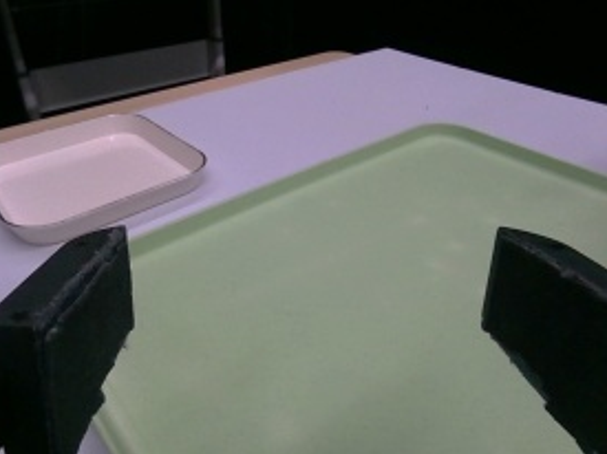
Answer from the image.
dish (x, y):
(84, 177)
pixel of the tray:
(374, 292)
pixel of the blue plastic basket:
not in this picture
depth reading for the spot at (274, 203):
34.6 centimeters
